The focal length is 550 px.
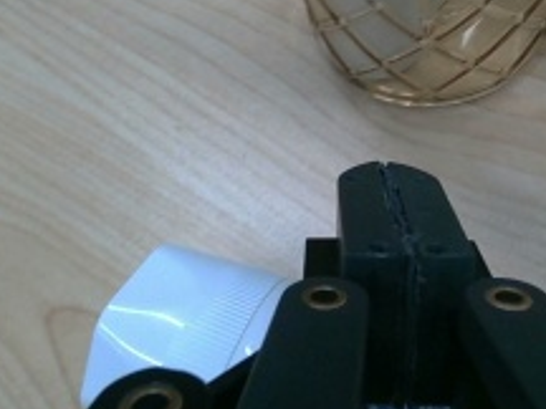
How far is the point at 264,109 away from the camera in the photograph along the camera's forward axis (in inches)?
6.30

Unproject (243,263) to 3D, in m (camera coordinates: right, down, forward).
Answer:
(-0.007, 0.015, 0.141)

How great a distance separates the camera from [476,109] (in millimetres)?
143

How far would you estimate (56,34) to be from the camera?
0.194 m

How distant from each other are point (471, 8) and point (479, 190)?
0.045m

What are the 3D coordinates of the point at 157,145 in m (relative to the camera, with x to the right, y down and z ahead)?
(-0.033, -0.017, 0.163)

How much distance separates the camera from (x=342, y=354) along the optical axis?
0.061 meters

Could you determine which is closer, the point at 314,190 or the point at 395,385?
the point at 395,385

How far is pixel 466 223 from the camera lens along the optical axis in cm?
13.1

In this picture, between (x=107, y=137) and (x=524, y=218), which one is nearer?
(x=524, y=218)

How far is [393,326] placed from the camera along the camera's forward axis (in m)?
0.078

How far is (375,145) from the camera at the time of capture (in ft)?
0.480

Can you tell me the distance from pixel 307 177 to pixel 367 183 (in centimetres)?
4.7

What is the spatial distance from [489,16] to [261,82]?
70mm

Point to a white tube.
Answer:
(183,316)

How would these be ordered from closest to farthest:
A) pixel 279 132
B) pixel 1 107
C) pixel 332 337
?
pixel 332 337, pixel 279 132, pixel 1 107

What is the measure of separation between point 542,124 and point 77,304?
5.07 inches

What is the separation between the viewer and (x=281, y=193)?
14.7 centimetres
